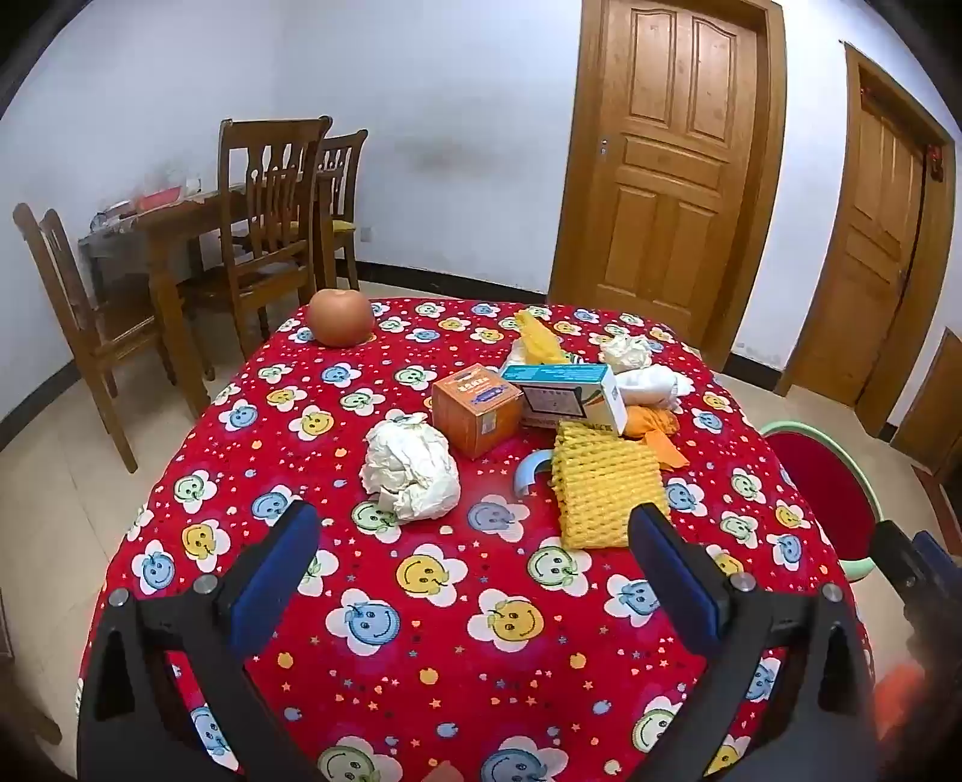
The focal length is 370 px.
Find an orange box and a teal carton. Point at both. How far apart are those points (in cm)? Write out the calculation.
Orange box: at (475, 408), depth ≈ 24.1 cm
Teal carton: at (559, 392), depth ≈ 24.2 cm
Difference across the image ≈ 5.7 cm
Depth difference = 24.2 - 24.1 = 0.1 cm
Total distance = sqrt(difference across the image^2 + depth difference^2) = sqrt(5.7^2 + 0.1^2) = 5.7 cm
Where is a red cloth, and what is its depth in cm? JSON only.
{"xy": [559, 690], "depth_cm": 13.3}
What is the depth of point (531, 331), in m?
0.330
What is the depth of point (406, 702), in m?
0.125
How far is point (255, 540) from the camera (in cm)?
18.3
